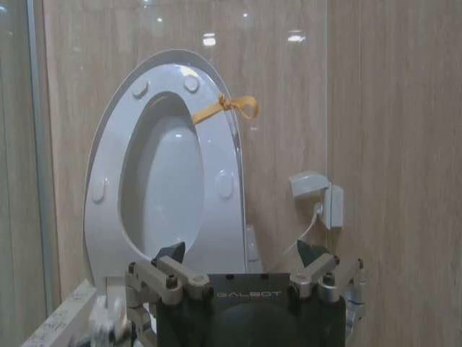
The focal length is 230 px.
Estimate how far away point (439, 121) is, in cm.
32.8
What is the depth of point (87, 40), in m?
0.869
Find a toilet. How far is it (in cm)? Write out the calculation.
Pixel: (164, 175)
Opposite edges: (86, 175), (241, 166)
Size in the image = √((241 − 86)² + (175 − 166)²) = 155 px
Actual size ≈ 37.2 cm
Depth = focal length × actual size / size in the image = 230 × 37.2 / 155 = 55.2 cm
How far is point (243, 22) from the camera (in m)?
0.841
